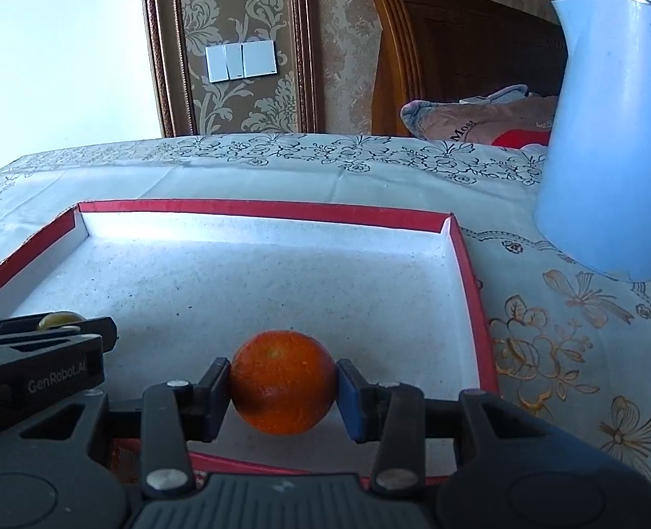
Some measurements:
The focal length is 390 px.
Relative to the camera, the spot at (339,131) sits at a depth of 114.7 centimeters.
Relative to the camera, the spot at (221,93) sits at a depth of 85.5 centimeters.
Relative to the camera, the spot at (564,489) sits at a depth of 4.9 centimeters.
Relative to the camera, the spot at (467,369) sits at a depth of 18.5 centimeters.
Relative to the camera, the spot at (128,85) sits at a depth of 75.7 centimeters.
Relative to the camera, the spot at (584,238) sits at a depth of 27.4 centimeters.
